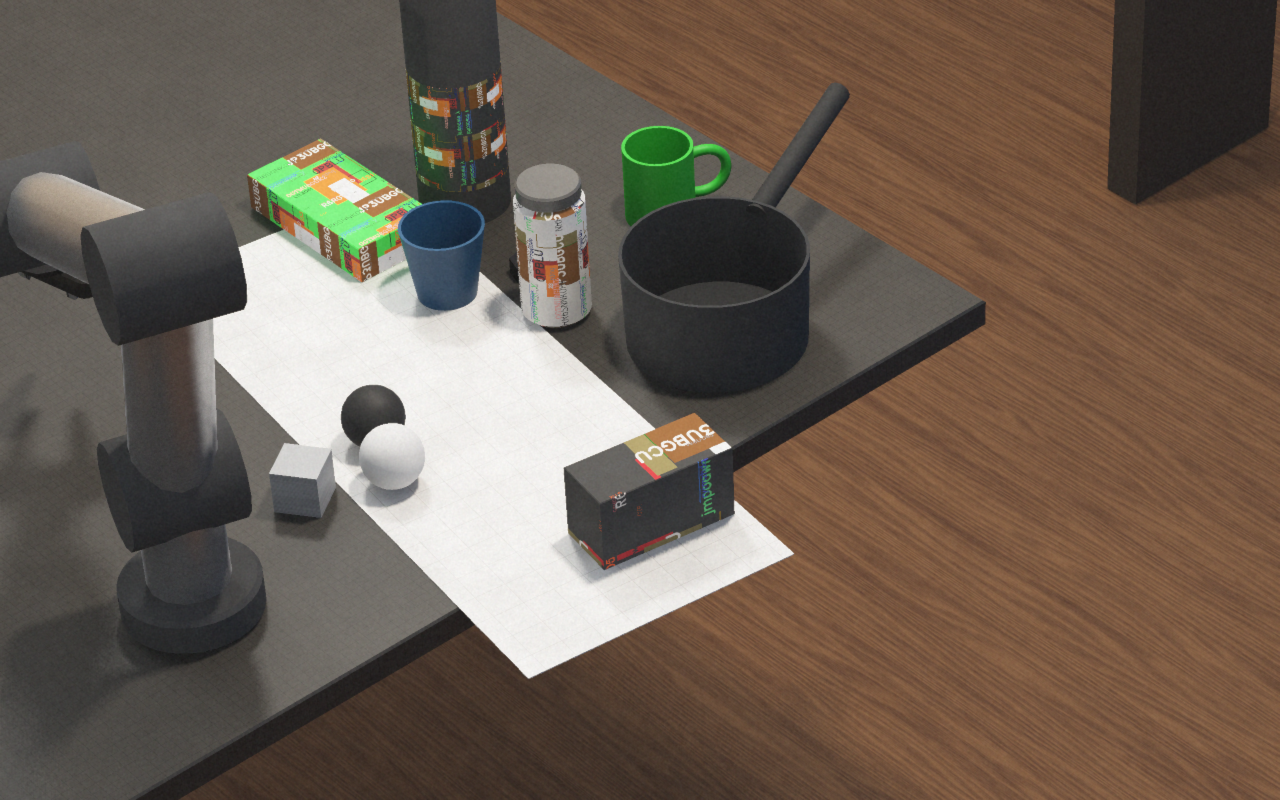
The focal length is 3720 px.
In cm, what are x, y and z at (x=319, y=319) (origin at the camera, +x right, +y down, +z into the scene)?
(-29.3, -7.3, 339.6)

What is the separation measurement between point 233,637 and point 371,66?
34.40 inches

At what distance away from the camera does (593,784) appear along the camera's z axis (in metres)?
3.99

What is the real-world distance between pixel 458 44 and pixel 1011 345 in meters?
1.37

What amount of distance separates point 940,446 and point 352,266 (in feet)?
3.88

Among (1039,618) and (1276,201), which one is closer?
(1039,618)

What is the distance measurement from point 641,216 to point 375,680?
0.63m

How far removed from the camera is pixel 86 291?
3196 millimetres

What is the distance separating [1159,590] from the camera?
13.791 ft

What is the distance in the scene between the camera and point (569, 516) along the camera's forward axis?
10.240 feet

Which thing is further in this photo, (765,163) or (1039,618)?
(765,163)

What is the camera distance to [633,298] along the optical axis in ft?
10.73

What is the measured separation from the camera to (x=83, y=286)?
3.19 meters

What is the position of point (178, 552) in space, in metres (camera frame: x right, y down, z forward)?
(-0.372, 0.123, 3.001)

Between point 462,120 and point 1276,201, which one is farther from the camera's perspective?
point 1276,201

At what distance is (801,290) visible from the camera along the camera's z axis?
3273mm

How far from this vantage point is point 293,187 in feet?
11.48
